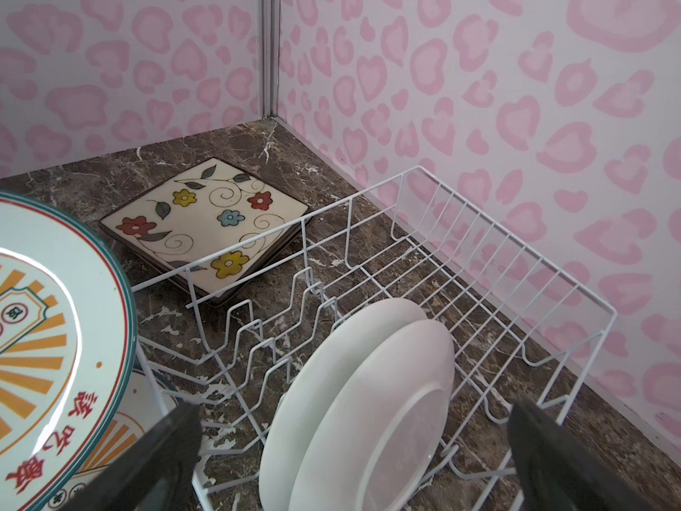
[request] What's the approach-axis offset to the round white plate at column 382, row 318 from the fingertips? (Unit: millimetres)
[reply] About 132 millimetres.
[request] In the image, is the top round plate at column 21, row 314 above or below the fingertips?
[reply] Above.
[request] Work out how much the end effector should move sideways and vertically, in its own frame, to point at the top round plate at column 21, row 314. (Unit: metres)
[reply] 0.219 metres left and 0.046 metres down.
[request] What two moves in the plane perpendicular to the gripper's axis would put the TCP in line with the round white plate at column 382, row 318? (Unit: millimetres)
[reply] 21 millimetres right and 74 millimetres down.
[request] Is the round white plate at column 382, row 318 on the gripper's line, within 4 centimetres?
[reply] No.
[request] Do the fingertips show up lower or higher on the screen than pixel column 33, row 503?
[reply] Higher.
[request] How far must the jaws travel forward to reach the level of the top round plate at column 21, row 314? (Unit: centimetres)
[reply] About 10.0 centimetres.
